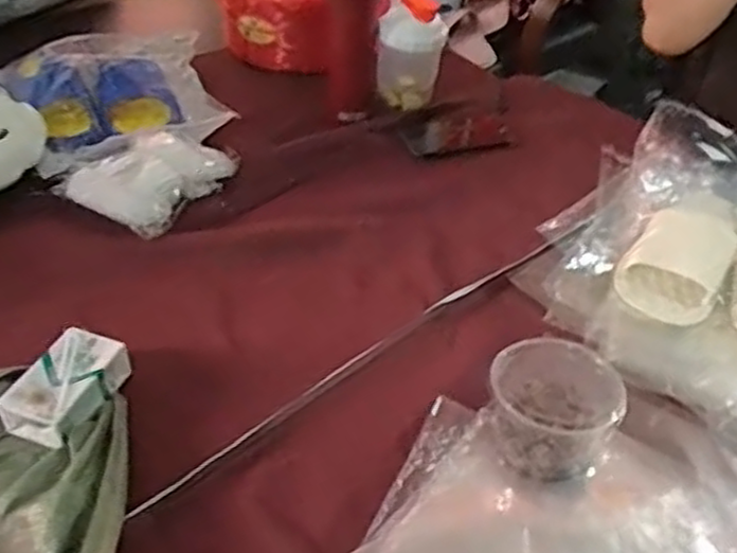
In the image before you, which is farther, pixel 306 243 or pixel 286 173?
pixel 286 173

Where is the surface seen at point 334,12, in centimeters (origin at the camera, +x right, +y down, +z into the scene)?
(-5.1, -38.9, 114.9)

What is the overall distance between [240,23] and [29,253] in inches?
19.73

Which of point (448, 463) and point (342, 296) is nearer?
point (448, 463)

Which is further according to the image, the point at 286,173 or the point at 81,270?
the point at 286,173

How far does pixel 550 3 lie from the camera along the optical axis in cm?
173.3

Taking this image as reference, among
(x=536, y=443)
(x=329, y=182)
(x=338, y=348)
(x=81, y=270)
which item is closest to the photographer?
(x=536, y=443)

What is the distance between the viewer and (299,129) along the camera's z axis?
1.084m

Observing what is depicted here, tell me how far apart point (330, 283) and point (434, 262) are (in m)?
0.123

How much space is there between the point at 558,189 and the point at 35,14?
888mm

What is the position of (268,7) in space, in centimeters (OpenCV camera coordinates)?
(-15.1, -40.6, 118.0)

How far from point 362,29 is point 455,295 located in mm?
458

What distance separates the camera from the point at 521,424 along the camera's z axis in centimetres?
67.5

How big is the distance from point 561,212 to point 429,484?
0.428 metres

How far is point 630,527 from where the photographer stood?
0.644 m

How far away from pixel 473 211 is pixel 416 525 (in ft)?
1.454

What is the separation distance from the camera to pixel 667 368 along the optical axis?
2.541 feet

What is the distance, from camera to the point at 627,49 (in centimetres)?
214.3

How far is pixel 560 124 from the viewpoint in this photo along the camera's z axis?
1111 millimetres

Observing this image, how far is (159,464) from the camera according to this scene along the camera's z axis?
0.665m

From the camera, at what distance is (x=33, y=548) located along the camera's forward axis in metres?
0.624

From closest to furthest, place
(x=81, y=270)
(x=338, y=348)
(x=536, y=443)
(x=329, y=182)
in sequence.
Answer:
(x=536, y=443) < (x=338, y=348) < (x=81, y=270) < (x=329, y=182)

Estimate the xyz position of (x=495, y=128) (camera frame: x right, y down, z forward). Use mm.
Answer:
(185, -215, 1137)
